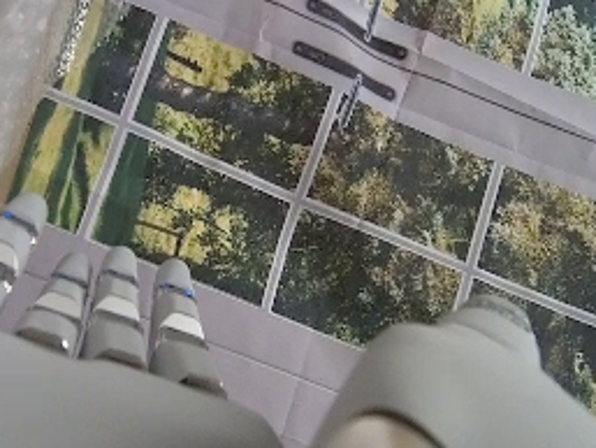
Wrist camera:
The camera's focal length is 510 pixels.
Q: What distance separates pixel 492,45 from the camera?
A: 0.637 m.
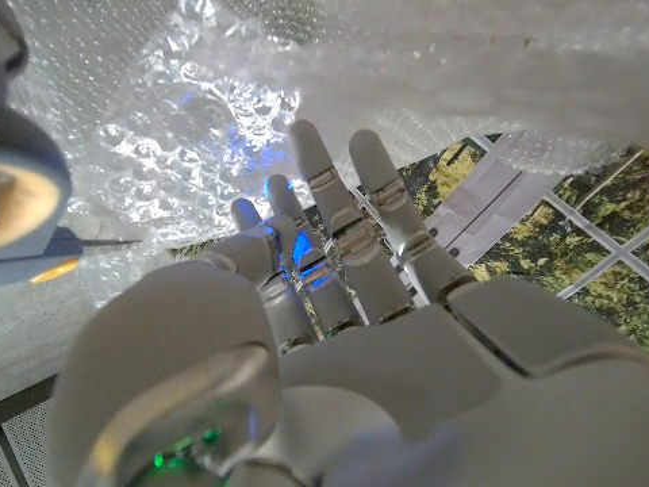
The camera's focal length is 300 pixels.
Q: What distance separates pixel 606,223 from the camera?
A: 0.438 m.
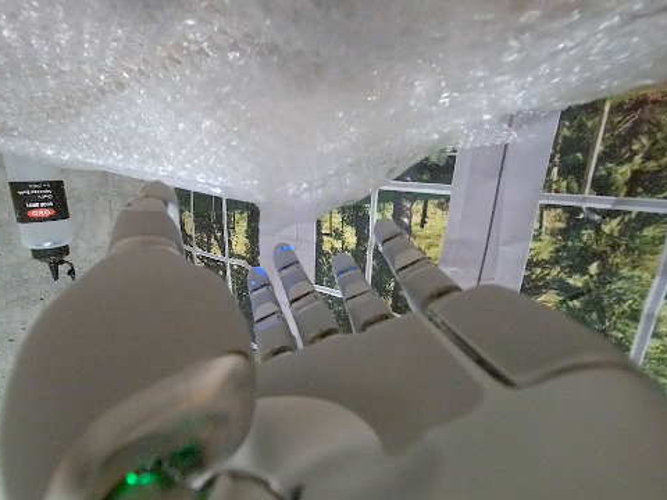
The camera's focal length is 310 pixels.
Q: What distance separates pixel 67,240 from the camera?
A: 0.402 m.
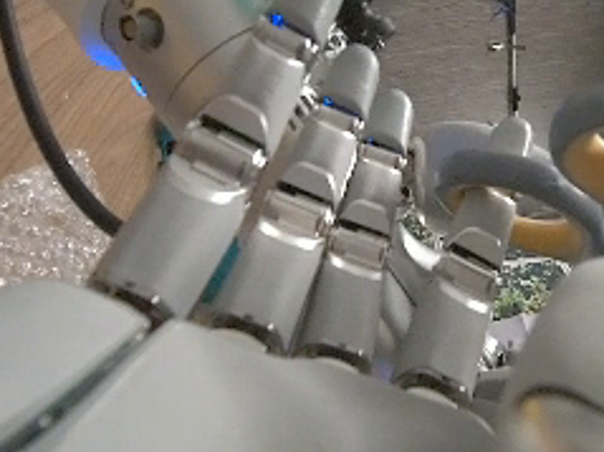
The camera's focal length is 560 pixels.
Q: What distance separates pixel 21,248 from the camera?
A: 0.325 m.
